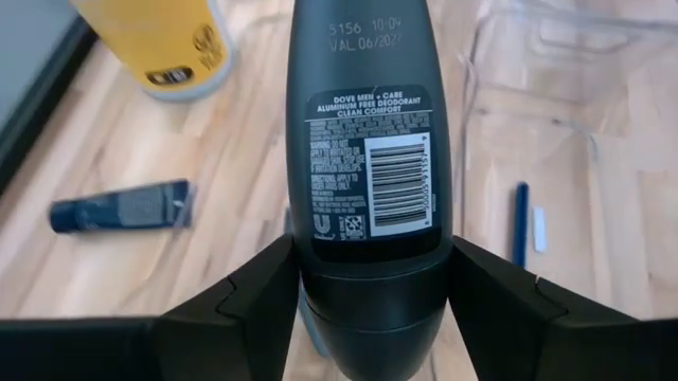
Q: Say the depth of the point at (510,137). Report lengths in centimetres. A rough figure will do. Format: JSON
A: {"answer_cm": 34}
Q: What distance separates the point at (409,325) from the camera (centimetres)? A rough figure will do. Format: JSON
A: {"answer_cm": 9}
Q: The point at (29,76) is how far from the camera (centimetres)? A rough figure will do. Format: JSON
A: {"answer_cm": 34}
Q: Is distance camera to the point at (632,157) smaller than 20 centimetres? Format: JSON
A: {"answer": false}
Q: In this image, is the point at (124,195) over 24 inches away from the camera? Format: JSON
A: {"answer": false}
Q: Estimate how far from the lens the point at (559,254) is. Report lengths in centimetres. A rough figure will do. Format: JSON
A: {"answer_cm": 29}
